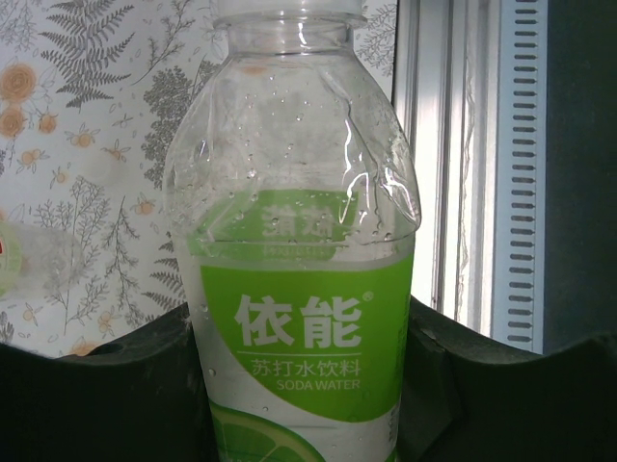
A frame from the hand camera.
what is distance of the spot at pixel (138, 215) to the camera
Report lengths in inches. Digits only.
13.7
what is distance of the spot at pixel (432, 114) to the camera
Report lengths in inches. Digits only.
13.1
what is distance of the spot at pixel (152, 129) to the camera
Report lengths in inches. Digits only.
14.1
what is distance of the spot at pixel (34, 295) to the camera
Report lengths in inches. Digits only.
13.8
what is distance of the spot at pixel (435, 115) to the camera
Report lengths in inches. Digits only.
13.1
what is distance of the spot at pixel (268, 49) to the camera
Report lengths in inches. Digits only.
3.1
